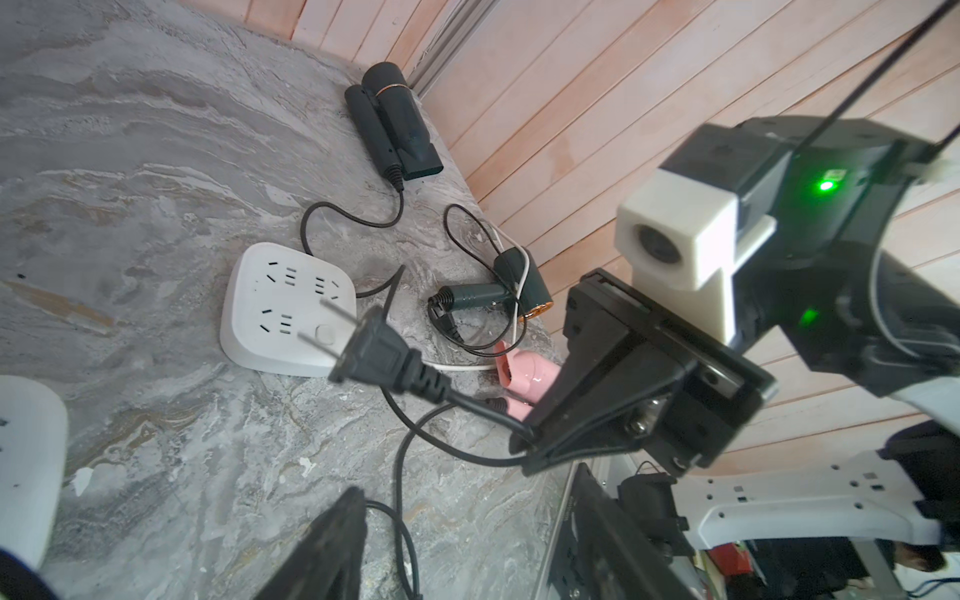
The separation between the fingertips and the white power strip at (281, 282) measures 241 millimeters.
